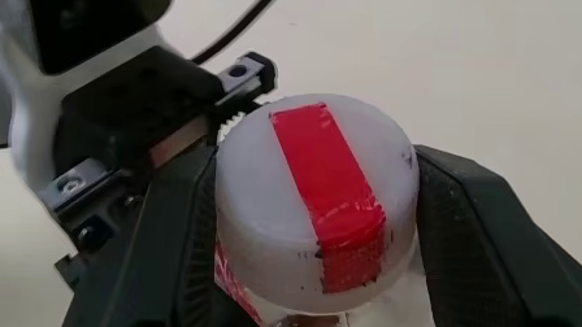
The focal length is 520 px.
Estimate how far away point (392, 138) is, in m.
0.095
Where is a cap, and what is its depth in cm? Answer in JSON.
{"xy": [313, 188], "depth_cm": 8.7}
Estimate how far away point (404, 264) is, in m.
0.091
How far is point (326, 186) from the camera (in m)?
0.087
